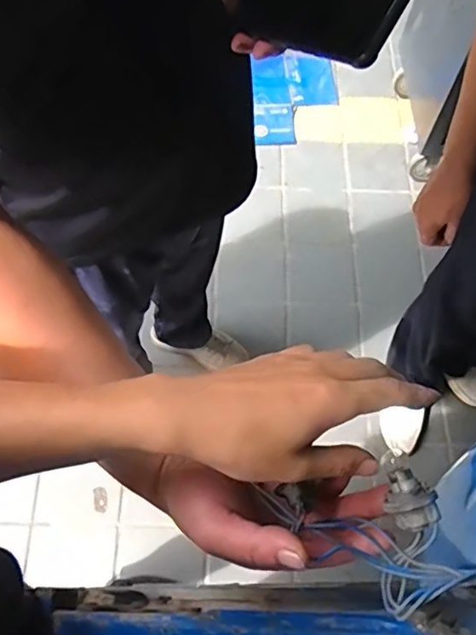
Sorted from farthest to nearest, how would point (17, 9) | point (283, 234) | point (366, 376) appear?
point (283, 234) → point (17, 9) → point (366, 376)

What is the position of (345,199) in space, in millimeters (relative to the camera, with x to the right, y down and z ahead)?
(326, -357, 1742)

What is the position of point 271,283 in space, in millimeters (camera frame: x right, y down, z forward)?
(95, -98, 1633)

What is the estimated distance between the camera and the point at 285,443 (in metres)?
0.299

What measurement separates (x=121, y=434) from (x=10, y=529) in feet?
4.053

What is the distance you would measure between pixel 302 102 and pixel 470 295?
1.263m

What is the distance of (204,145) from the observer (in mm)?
613

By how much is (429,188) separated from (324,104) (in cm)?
124.4

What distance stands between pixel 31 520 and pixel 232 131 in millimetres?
1107

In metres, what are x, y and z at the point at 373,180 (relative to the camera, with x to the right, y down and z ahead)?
(0.415, -0.417, 1.758)

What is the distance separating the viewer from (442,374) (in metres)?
1.506

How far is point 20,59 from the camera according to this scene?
46.8 centimetres

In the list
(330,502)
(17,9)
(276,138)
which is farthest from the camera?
(276,138)

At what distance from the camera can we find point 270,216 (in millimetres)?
1793

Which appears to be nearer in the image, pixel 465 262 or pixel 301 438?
pixel 301 438

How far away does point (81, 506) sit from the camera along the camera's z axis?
4.445 feet

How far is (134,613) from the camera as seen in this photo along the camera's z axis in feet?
1.751

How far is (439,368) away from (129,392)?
52.59 inches

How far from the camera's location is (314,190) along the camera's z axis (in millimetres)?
1768

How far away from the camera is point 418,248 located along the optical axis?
5.531 feet

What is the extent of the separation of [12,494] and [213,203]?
1026 millimetres

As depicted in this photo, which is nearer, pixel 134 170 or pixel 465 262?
pixel 134 170
